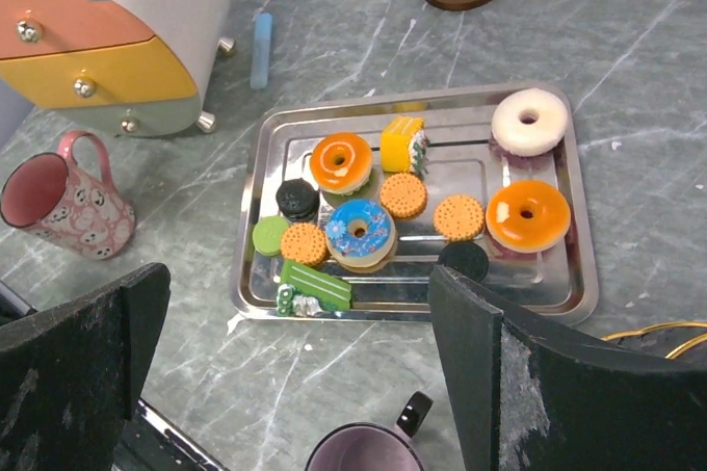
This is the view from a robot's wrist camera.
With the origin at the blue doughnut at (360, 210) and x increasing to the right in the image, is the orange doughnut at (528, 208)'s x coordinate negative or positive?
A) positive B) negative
A
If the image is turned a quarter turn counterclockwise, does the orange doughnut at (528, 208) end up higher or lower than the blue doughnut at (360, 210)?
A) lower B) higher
B
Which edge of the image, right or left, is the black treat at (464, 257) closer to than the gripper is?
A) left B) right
B
